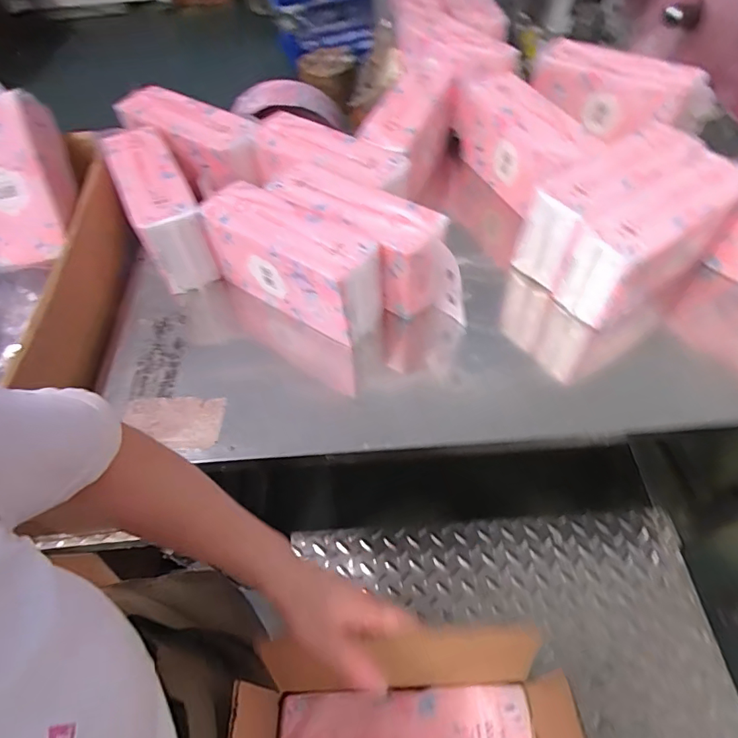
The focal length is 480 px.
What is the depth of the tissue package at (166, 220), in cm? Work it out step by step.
Opposite edges: (121, 129), (200, 288)
True size ~ 26.8 cm
Size in the image = sqrt((200 - 121)**2 + (288 - 129)**2) = 178 px
Depth = focal length * true size / size in the image = 480 * 26.8 / 178 = 72.3 cm
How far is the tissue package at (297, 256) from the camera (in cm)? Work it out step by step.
Opposite edges: (201, 211), (383, 309)
True size ~ 28.6 cm
Size in the image = sqrt((383 - 201)**2 + (309 - 211)**2) = 207 px
Depth = focal length * true size / size in the image = 480 * 28.6 / 207 = 66.3 cm
